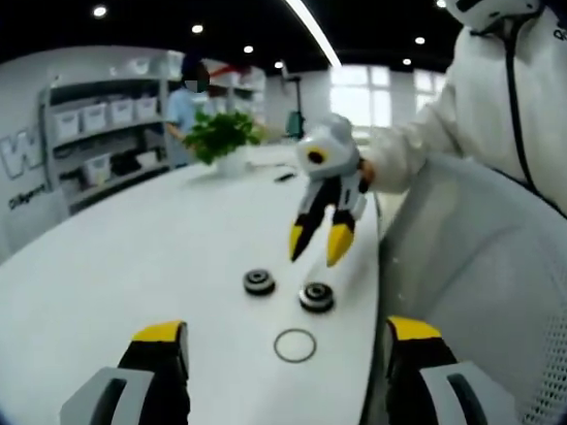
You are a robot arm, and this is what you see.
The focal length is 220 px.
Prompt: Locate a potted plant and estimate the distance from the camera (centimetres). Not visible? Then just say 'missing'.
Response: column 220, row 133, 83.6 centimetres

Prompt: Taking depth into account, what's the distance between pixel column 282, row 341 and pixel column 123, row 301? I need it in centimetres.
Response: Looks like 24.7 centimetres.

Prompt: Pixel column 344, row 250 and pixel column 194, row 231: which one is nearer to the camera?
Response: The closer one is pixel column 344, row 250.

